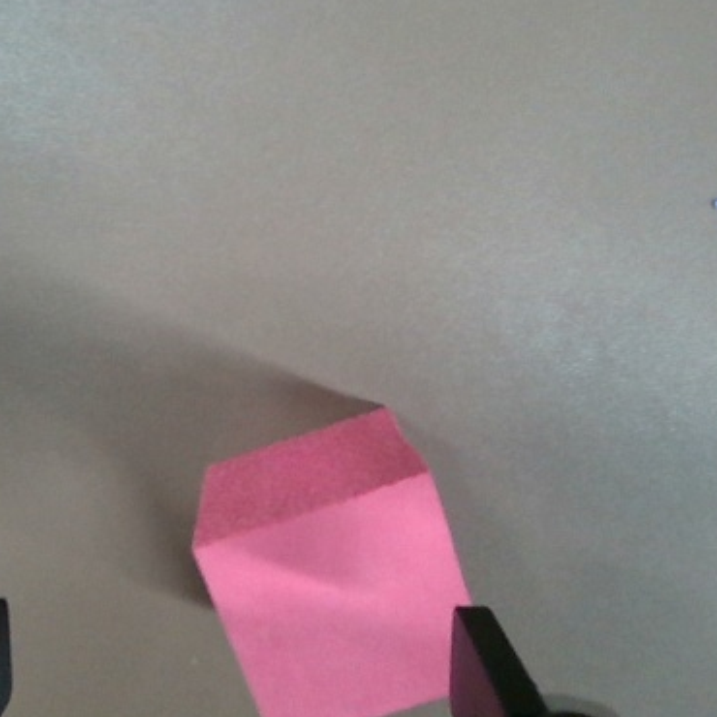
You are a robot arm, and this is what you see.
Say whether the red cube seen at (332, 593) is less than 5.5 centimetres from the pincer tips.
Yes
